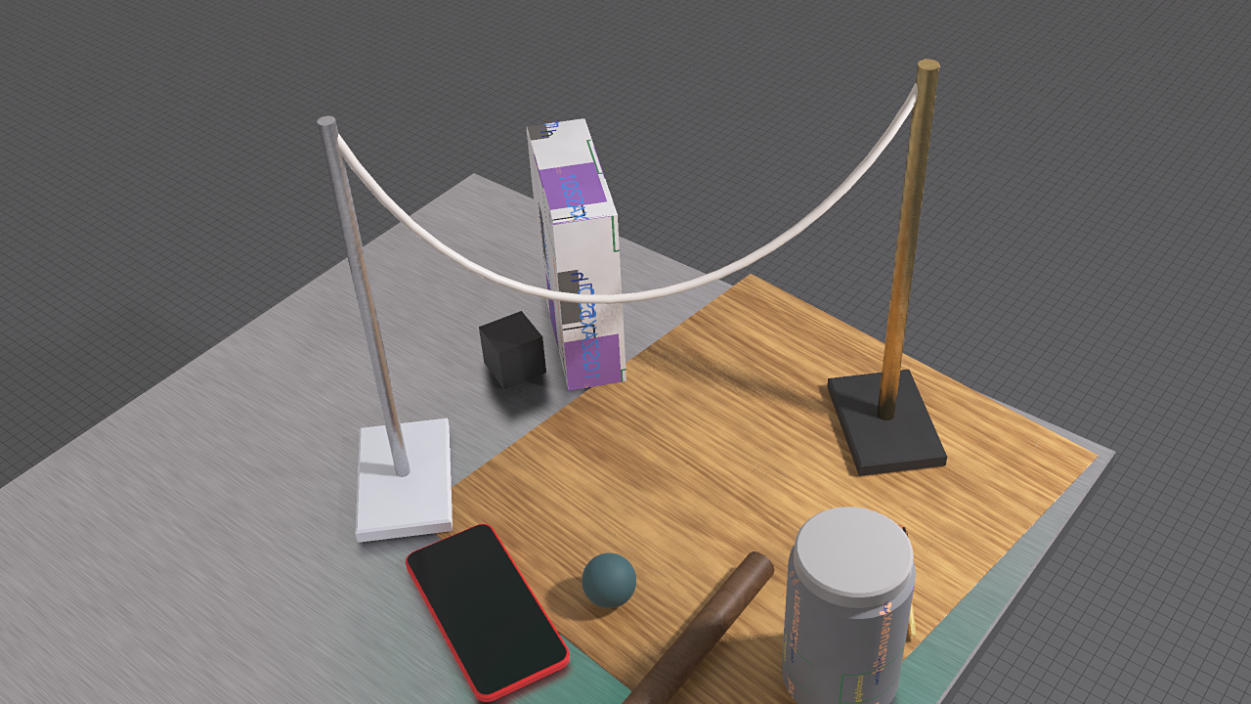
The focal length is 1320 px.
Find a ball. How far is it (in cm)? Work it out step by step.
Position in the image: (609, 580)
Endpoints: (608, 552), (608, 607)
Size in pixels = 607 - 552 = 55 px
Real size ≈ 4.2 cm
Depth = focal length × real size / size in pixels = 1320 × 4.2 / 55 = 100.8 cm
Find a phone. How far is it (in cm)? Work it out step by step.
Position in the image: (487, 612)
Endpoints: (442, 634), (528, 587)
Size in pixels = √((528 - 442)² + (634 - 587)²) = 98 px
Real size ≈ 7.7 cm
Depth = focal length × real size / size in pixels = 1320 × 7.7 / 98 = 103.7 cm
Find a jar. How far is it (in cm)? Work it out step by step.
Position in the image: (846, 608)
Endpoints: (786, 602), (910, 610)
Size in pixels = √((910 - 786)² + (610 - 602)²) = 124 px
Real size ≈ 8.2 cm
Depth = focal length × real size / size in pixels = 1320 × 8.2 / 124 = 87.3 cm
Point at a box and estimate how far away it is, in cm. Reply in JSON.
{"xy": [578, 251], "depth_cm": 112.5}
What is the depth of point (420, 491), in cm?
111.7
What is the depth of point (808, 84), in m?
2.958
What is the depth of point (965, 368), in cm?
222.6
